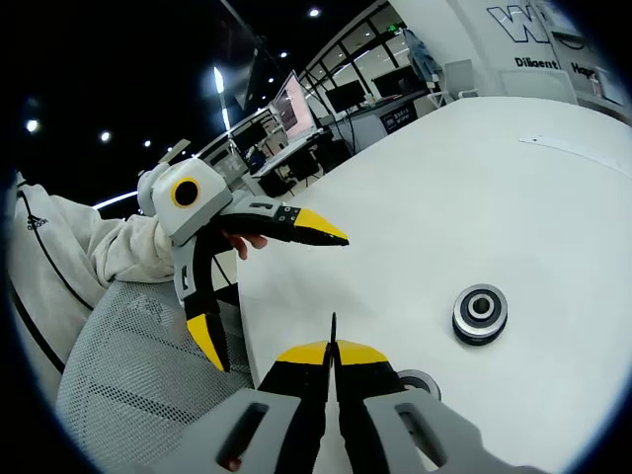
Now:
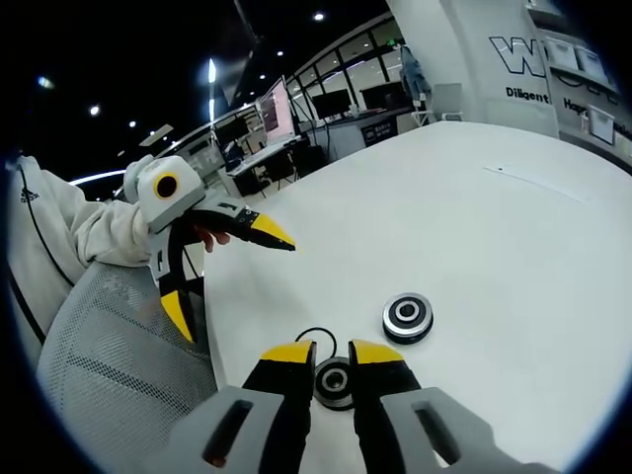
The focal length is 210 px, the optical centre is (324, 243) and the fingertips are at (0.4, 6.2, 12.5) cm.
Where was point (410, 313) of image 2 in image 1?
[484, 309]
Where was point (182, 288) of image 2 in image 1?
[210, 310]
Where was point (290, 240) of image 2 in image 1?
[342, 234]
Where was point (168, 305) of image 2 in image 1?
[194, 329]
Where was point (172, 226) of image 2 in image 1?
[197, 237]
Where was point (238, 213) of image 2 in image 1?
[275, 212]
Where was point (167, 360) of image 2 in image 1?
[201, 382]
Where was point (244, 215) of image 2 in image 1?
[283, 213]
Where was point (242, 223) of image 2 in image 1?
[283, 222]
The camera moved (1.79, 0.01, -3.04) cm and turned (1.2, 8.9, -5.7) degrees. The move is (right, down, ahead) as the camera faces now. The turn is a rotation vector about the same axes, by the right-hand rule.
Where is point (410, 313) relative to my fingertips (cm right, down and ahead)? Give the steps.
Same point in image 1: (484, 309)
Lens distortion: too large to triangulate
Depth by eye ≈ 15.3 cm
Right of the camera ≈ 6.9 cm
Down from the camera ≈ 5.7 cm
From the fingertips = (right, down, depth) - fingertips = (6.9, 5.7, 15.3) - (0.4, 6.2, 12.5) = (6.5, -0.5, 2.8) cm
Between the fingers? no
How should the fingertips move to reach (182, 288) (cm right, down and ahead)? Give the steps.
Same point in image 1: (210, 310)
Lens distortion: too large to triangulate
Depth by eye ≈ 15.9 cm
Right of the camera ≈ -13.2 cm
Down from the camera ≈ 4.2 cm
From the fingertips = (right, down, depth) - fingertips = (-13.2, 4.2, 15.9) - (0.4, 6.2, 12.5) = (-13.6, -2.0, 3.4) cm
Between the fingers? no
